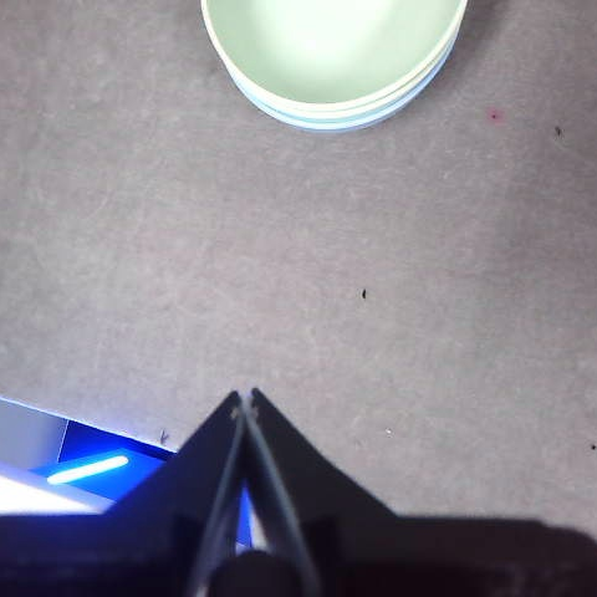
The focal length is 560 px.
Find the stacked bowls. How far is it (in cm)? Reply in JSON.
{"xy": [332, 56], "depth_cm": 35.9}
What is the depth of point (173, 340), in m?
0.38
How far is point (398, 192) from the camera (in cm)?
35.3
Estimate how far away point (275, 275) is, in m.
0.37
